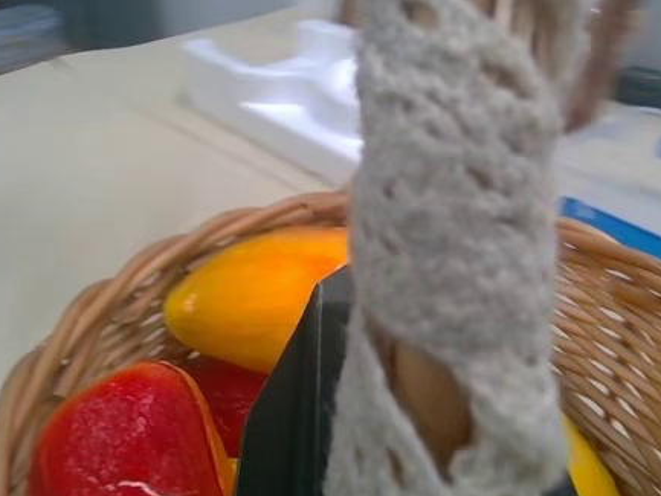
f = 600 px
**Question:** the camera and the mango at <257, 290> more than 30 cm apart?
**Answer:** No.

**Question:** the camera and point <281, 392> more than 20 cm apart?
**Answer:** No.

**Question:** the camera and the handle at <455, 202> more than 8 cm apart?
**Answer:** No.

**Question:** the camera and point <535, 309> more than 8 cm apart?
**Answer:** No.

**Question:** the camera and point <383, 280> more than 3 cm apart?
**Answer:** Yes.

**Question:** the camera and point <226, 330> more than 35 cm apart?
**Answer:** No.

